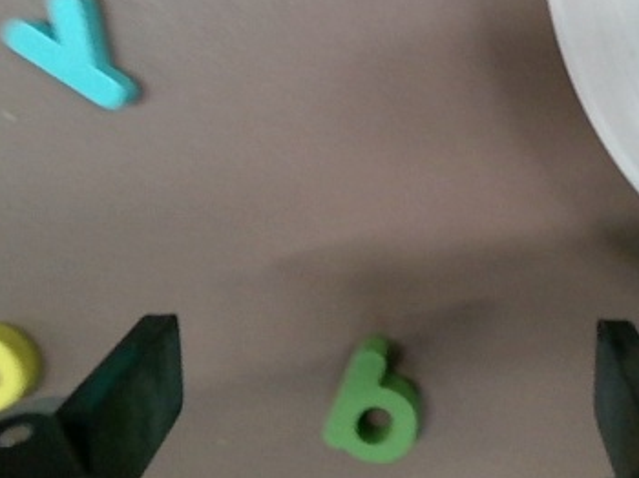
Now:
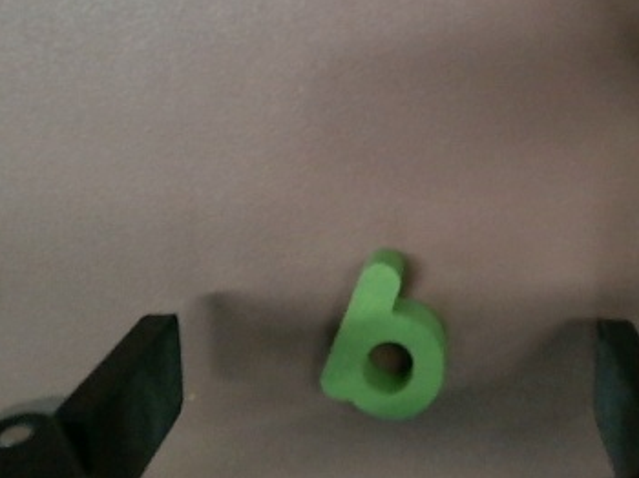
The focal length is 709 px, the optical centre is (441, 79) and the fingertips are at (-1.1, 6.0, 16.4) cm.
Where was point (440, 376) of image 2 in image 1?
[415, 433]
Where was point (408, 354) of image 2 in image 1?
[390, 417]
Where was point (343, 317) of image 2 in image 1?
[339, 387]
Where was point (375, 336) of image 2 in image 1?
[364, 402]
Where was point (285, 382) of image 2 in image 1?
[293, 434]
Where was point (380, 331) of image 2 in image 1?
[369, 398]
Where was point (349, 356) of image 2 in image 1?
[343, 416]
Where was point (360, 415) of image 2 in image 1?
[351, 460]
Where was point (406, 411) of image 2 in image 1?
[387, 457]
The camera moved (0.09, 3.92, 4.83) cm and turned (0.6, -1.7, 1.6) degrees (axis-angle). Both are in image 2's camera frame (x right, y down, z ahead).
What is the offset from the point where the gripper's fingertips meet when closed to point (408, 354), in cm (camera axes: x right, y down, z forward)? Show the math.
Same point in image 1: (390, 417)
Lens distortion: small
With the camera's turn undone = (390, 417) rotated by (-0.6, 1.7, -1.6) degrees = (420, 427)
Parallax in y = 427 - 354 = 73 px
Pixels from centre = 427 - 79 = 348 px
Depth = (focal length * move down - pixels from centre * move ahead) / parallax = (709 * 3.92 - 348 * 4.83) / 73 = (2779.28 - 1680.84) / 73 = 1098.44 / 73 = 15.0 cm
Right of the camera = (x - centre x) * depth / focal length = (408 - 441) * 15.0 / 709 = -0.7 cm
Down from the camera = (y - centre y) * depth / focal length = (354 - 79) * 15.0 / 709 = 5.8 cm
From the fingertips = (right, down, depth) - fingertips = (-0.7, 5.8, 15.0) - (-1.1, 6.0, 16.4) = (0.4, -0.2, -1.4) cm
Between the fingers? yes
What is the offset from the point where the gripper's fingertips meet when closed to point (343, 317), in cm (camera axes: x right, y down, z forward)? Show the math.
Same point in image 1: (339, 387)
Lens distortion: small
With the camera's turn undone = (339, 387) rotated by (-0.6, 1.7, -1.6) degrees = (369, 397)
Parallax in y = 397 - 317 = 80 px
Pixels from centre = 397 - 79 = 318 px
Depth = (focal length * move down - pixels from centre * move ahead) / parallax = (709 * 3.92 - 318 * 4.83) / 80 = (2779.28 - 1535.94) / 80 = 1243.34 / 80 = 15.5 cm
Right of the camera = (x - centre x) * depth / focal length = (343 - 441) * 15.5 / 709 = -2.1 cm
Down from the camera = (y - centre y) * depth / focal length = (317 - 79) * 15.5 / 709 = 5.2 cm
From the fingertips = (right, down, depth) - fingertips = (-2.1, 5.2, 15.5) - (-1.1, 6.0, 16.4) = (-1.0, -0.8, -0.9) cm
Between the fingers? yes
